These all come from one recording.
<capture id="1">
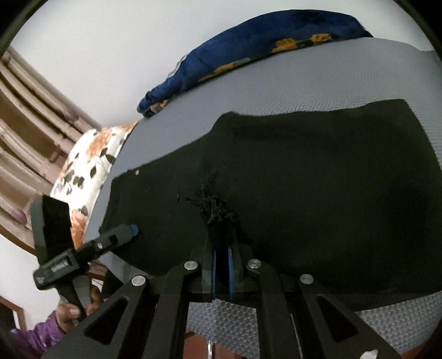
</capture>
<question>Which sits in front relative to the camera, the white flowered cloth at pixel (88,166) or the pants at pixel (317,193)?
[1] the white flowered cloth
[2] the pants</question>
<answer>2</answer>
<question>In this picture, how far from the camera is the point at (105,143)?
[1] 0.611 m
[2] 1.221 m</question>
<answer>1</answer>
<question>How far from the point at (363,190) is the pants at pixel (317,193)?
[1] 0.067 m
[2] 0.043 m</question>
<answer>2</answer>
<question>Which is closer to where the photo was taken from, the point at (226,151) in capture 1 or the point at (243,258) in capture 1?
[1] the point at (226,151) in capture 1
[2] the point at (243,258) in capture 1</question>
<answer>2</answer>
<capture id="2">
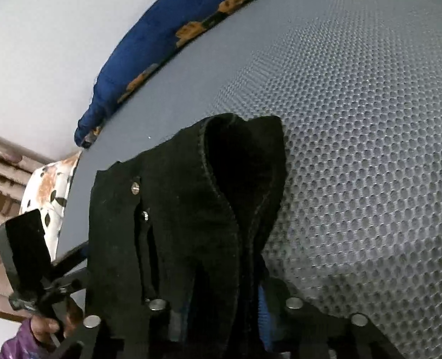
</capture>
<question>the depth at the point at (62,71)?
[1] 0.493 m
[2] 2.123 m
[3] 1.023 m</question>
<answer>1</answer>
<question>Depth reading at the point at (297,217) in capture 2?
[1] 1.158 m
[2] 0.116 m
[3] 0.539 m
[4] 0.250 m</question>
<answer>2</answer>
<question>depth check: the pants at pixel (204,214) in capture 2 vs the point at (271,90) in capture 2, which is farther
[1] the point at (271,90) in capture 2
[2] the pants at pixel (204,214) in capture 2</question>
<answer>1</answer>
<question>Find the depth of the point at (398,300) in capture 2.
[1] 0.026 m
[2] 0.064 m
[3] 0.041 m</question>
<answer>2</answer>
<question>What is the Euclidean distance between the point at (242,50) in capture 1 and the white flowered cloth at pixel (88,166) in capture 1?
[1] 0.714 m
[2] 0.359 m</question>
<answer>1</answer>
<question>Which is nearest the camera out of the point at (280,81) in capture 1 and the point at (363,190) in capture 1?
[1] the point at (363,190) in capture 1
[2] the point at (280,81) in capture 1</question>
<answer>1</answer>
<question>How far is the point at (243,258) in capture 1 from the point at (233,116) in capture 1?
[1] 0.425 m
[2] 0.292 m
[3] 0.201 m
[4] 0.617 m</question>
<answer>3</answer>
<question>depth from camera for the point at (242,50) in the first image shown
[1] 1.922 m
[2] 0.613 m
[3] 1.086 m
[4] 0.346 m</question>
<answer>4</answer>
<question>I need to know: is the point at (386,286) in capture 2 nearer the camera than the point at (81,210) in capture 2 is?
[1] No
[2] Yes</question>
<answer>2</answer>
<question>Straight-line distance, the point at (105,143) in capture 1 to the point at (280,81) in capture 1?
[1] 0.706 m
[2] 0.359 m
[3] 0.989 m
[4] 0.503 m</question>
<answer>1</answer>
